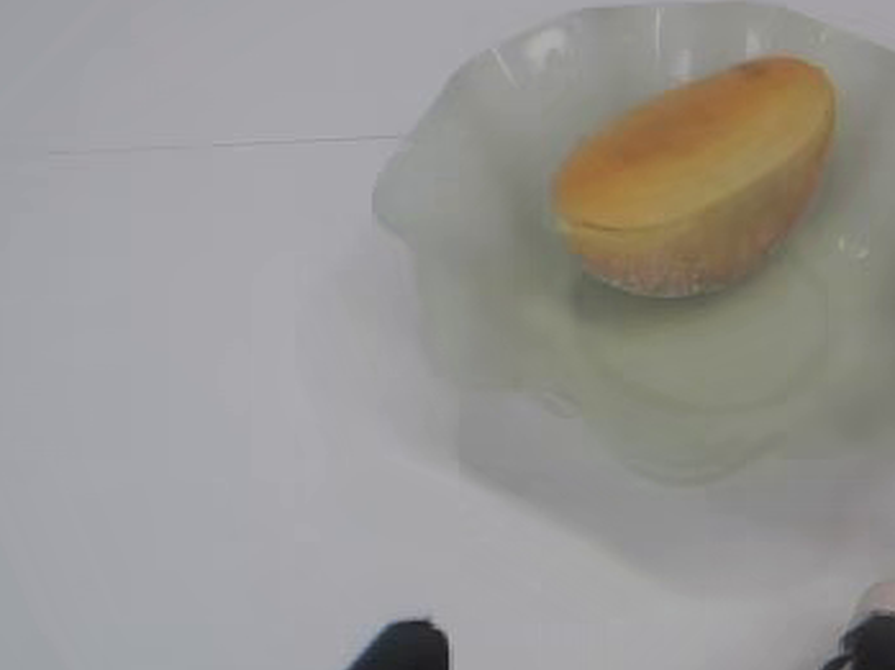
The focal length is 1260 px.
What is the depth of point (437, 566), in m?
0.379
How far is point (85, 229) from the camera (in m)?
0.459
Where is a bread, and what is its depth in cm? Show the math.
Location: (693, 186)
Edges: (666, 92), (748, 269)
Apparent size = sqrt((748 - 666)^2 + (269 - 92)^2) = 195 px
True size ≈ 6.5 cm
Depth = focal length * true size / apparent size = 1260 * 6.5 / 195 = 42.0 cm
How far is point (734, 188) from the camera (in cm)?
40.7
